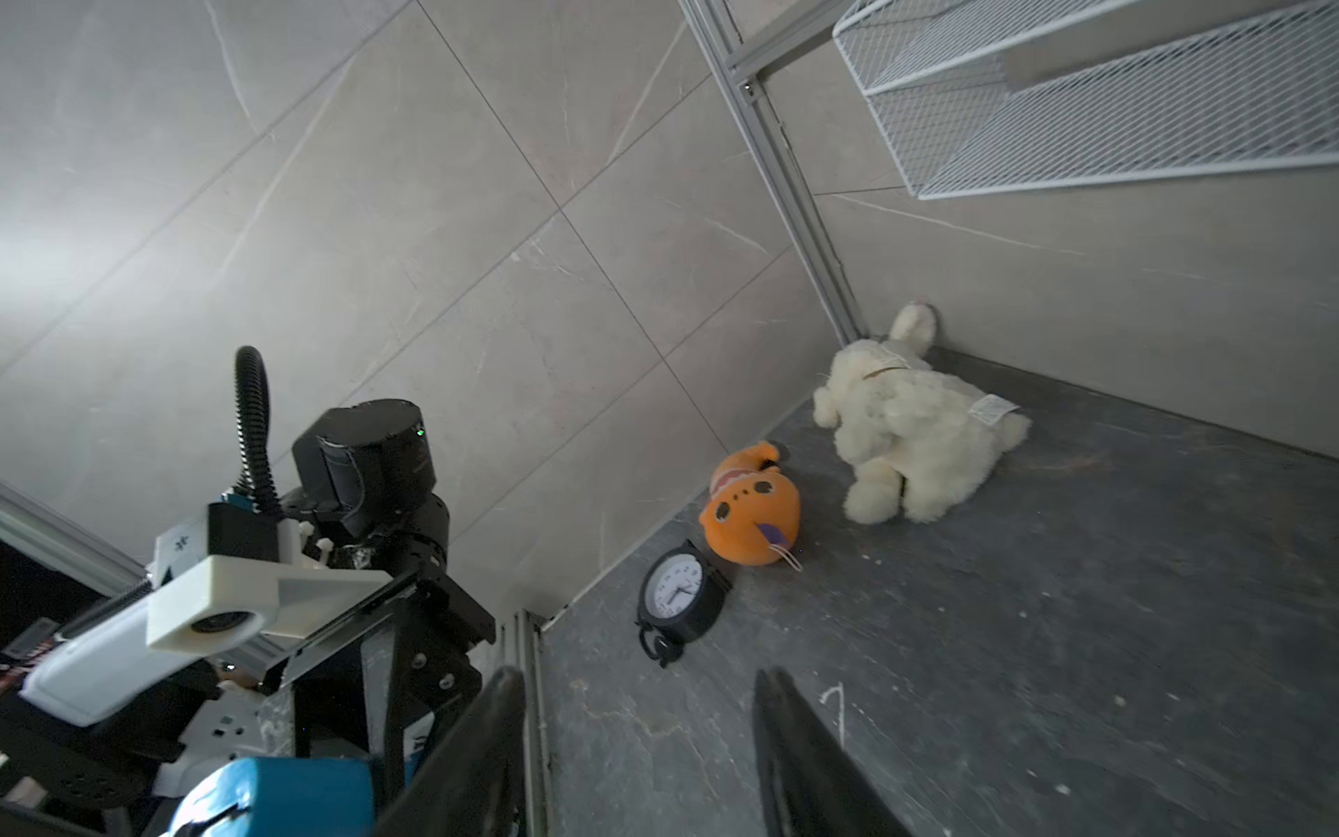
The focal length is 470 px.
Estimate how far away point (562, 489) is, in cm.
76.7
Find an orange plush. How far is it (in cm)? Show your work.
Location: (750, 515)
Endpoints: (707, 504), (799, 505)
Span in pixels = √((799 − 707)² + (505 − 504)²) = 92 px
Physical span ≈ 10.4 cm
Depth = focal length × physical span / span in pixels = 470 × 10.4 / 92 = 53.1 cm
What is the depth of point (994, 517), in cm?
44.0
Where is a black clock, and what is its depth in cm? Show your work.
Location: (681, 600)
Endpoints: (646, 575), (704, 634)
Span in pixels = √((704 − 646)² + (634 − 575)²) = 83 px
Physical span ≈ 10.4 cm
Depth = focal length × physical span / span in pixels = 470 × 10.4 / 83 = 58.9 cm
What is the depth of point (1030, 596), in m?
0.382
